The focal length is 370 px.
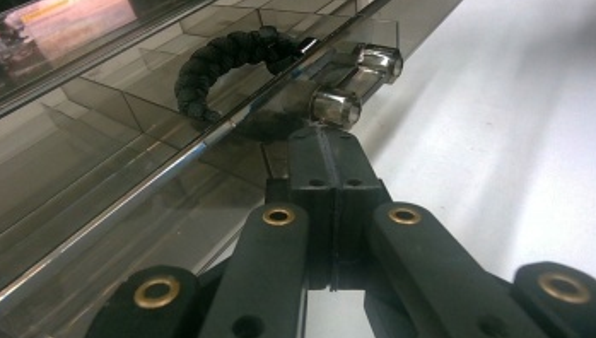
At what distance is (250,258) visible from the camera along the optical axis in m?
0.06

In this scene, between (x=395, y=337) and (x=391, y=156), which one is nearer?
(x=395, y=337)

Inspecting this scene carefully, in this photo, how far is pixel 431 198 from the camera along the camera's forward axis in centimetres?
18.4

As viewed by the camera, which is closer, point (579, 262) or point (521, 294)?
point (521, 294)

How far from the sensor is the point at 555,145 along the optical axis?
7.72 inches

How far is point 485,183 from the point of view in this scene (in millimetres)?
185

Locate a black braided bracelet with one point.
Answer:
[231, 57]

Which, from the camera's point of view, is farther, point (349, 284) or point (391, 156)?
point (391, 156)

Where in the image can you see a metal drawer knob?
[337,104]

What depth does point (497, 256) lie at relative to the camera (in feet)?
0.51

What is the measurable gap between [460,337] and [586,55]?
290 mm

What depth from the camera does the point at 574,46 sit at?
0.867 ft

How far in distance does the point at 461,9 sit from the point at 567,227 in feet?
0.83

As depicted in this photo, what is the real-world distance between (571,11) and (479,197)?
0.24 metres

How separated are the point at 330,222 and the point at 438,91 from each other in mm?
201

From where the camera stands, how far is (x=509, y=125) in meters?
0.21

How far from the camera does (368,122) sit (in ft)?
0.78

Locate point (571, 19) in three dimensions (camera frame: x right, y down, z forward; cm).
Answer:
(21.8, -11.9, 29.5)

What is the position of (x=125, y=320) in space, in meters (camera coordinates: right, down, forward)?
(-0.024, 0.021, 0.052)
